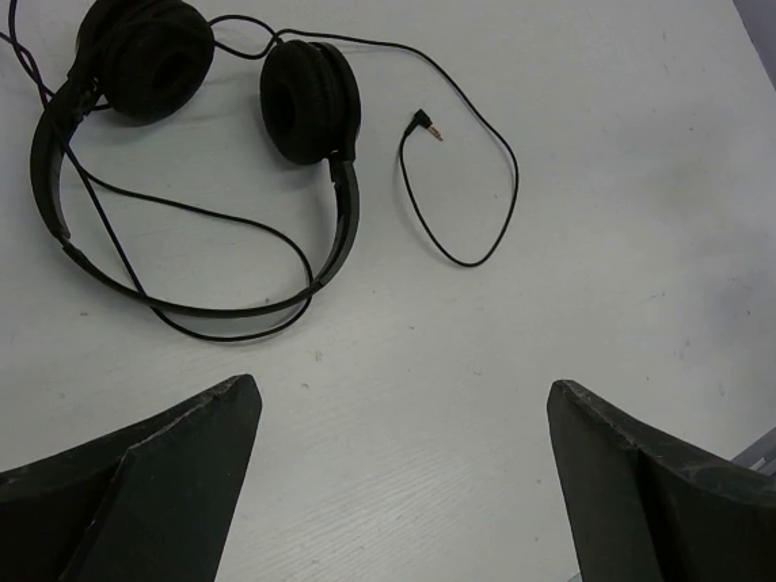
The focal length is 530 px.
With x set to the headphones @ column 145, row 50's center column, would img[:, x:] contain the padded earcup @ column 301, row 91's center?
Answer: yes
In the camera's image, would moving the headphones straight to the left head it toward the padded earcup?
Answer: no
